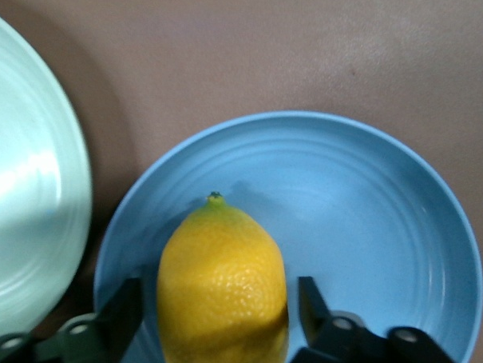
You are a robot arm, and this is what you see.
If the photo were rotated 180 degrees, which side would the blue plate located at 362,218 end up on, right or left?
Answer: left
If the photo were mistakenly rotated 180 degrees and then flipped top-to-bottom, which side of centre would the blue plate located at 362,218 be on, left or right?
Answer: left
